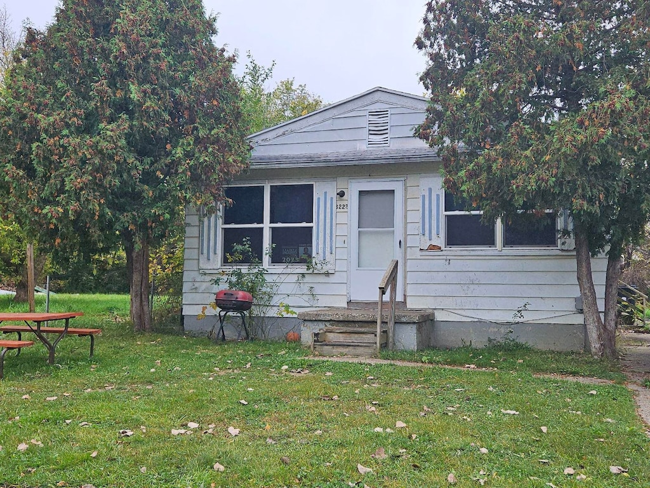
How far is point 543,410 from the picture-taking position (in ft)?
17.5

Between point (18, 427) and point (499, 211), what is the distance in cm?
587

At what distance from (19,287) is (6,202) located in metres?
10.4

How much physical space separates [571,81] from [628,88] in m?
1.10

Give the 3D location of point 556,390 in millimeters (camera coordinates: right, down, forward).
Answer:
(2341, 1480, 6281)

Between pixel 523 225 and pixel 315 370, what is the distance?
3.65 m

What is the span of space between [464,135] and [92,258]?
6795 mm

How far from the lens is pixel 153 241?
10.5 meters

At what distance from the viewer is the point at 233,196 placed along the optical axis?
36.6 ft

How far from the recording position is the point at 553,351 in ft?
30.0

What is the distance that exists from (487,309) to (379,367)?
304cm

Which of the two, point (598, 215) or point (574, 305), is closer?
point (598, 215)

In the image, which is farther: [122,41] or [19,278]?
[19,278]

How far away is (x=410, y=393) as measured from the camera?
5.97 metres

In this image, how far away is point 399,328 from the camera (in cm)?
897

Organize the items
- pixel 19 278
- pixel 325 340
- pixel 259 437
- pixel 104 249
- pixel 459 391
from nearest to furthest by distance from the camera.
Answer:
pixel 259 437 → pixel 459 391 → pixel 325 340 → pixel 104 249 → pixel 19 278

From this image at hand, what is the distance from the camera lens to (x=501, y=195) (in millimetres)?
7668

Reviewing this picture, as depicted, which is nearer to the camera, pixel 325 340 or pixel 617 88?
pixel 617 88

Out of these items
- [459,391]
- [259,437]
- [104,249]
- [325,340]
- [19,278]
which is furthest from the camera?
[19,278]

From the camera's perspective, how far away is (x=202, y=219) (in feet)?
35.7

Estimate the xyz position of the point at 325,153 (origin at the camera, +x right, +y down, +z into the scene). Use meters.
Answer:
(0.02, -1.54, 10.57)

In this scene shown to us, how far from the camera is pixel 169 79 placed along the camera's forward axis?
9844mm

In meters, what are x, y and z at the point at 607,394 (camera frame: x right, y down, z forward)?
(2.80, 1.49, 6.16)
